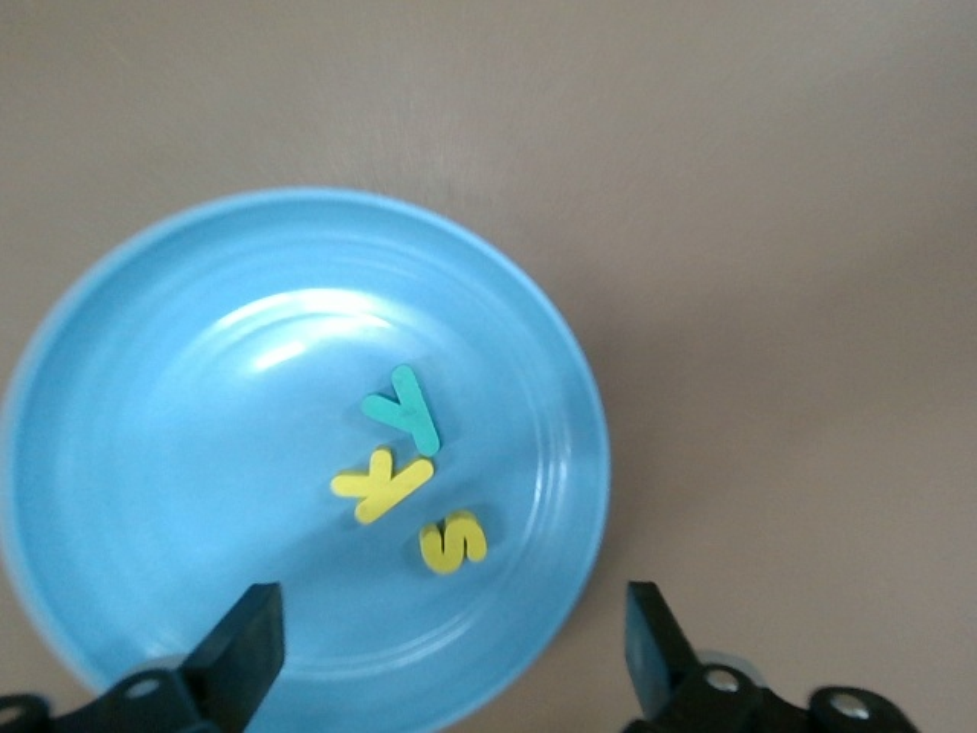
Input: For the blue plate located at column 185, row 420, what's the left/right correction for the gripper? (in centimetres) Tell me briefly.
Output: 9.8 cm left, roughly.
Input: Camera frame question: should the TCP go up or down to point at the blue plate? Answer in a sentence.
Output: Go up.
